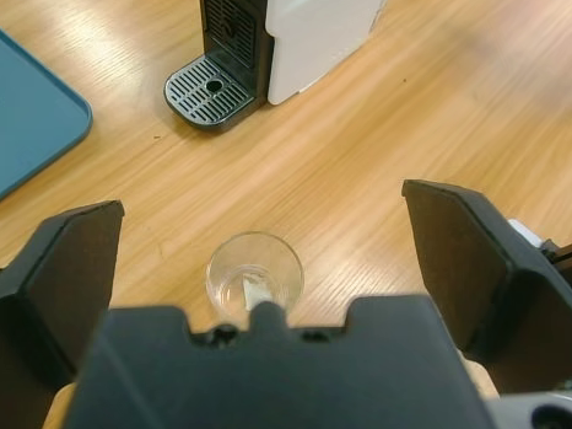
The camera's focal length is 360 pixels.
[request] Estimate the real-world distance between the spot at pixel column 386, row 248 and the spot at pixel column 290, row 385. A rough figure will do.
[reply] 35 centimetres
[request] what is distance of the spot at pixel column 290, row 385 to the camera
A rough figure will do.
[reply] 5 centimetres
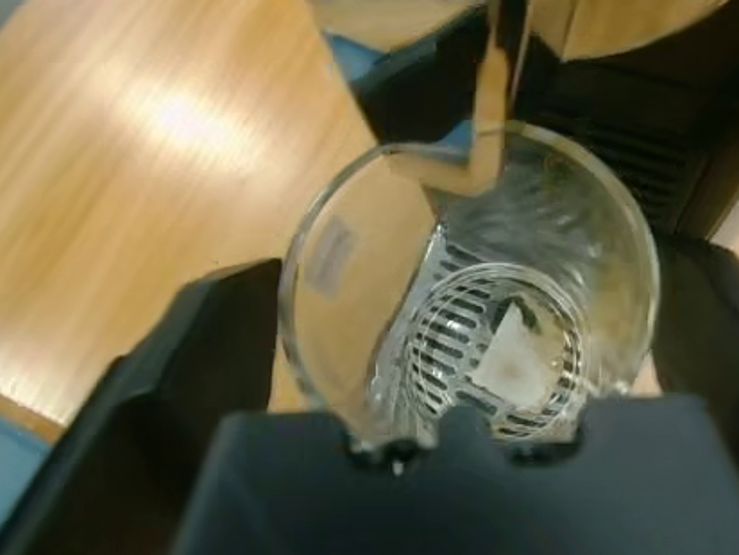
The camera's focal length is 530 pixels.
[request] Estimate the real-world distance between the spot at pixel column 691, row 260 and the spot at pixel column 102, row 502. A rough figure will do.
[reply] 10 centimetres
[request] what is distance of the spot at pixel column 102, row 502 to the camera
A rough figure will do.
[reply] 7 centimetres
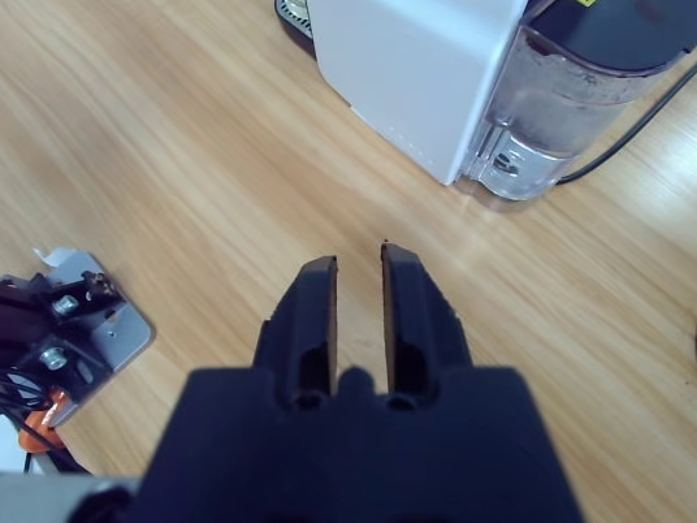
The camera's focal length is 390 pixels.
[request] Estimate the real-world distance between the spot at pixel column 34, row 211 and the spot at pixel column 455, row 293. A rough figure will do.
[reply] 40 centimetres
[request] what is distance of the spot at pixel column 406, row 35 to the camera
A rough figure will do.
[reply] 26 centimetres
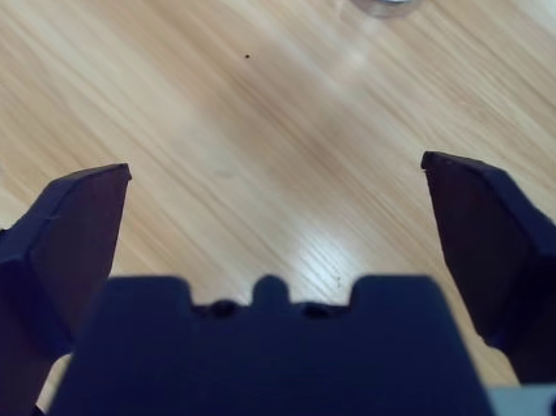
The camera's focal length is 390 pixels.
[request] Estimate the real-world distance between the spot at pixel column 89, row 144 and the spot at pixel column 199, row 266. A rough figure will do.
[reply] 13 centimetres
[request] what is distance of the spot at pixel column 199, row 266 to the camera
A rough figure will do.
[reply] 29 centimetres
